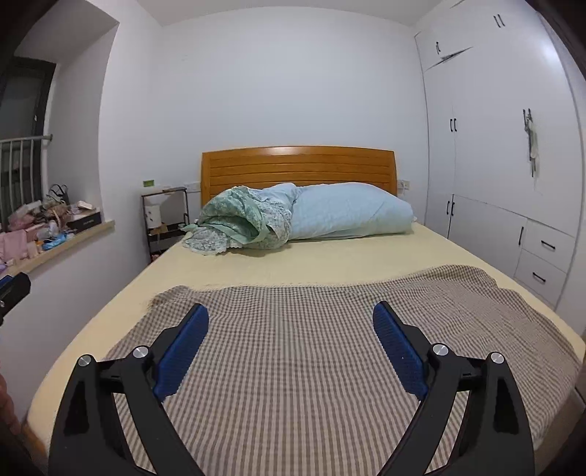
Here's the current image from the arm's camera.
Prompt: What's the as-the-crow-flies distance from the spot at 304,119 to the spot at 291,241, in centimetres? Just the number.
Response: 118.4

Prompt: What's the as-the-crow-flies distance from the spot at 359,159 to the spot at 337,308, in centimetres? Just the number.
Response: 157.5

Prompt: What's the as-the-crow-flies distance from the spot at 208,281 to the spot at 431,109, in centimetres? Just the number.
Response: 241.2

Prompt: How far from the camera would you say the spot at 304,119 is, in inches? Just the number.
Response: 69.6

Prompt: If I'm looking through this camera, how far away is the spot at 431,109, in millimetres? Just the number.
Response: 1637

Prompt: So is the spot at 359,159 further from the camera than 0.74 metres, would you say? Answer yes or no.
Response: Yes

